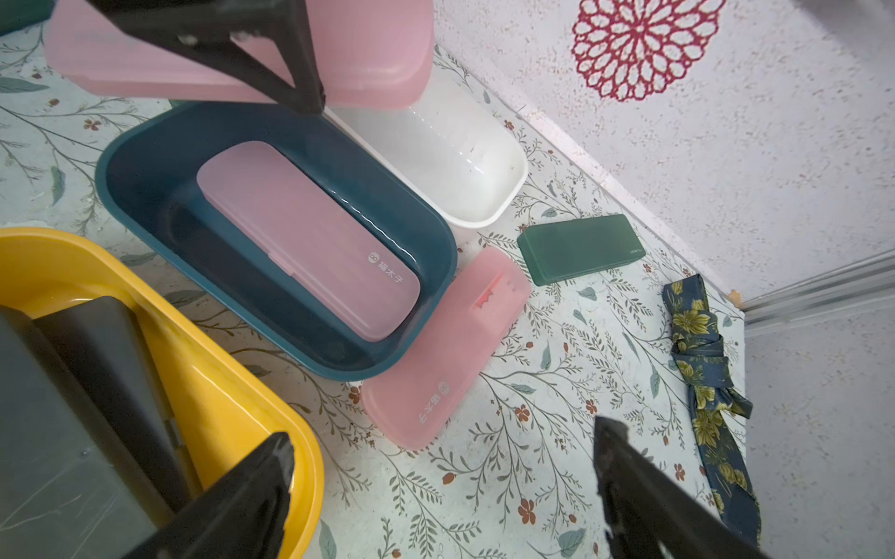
How far is the pink pencil case located at <315, 241> from my fingertips?

9.2 in

In the camera's picture, would you move the gripper up or down to point at the blue bin located at <147, 167>?

up

Horizontal alignment with the blue bin located at <147, 167> requires moving which way, left or right?

left

